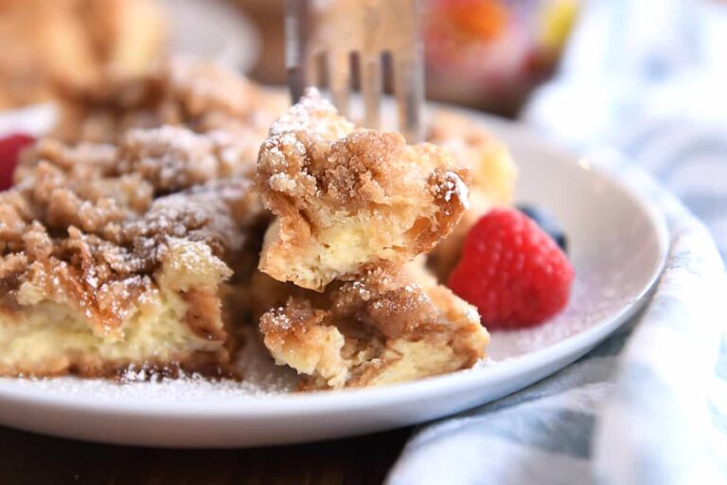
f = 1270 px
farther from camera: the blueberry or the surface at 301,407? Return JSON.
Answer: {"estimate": "blueberry"}
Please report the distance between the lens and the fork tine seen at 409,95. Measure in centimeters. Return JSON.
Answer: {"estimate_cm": 26.1}
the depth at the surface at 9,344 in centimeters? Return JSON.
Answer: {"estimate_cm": 21.6}
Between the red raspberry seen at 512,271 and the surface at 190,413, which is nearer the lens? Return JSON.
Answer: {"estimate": "surface at 190,413"}
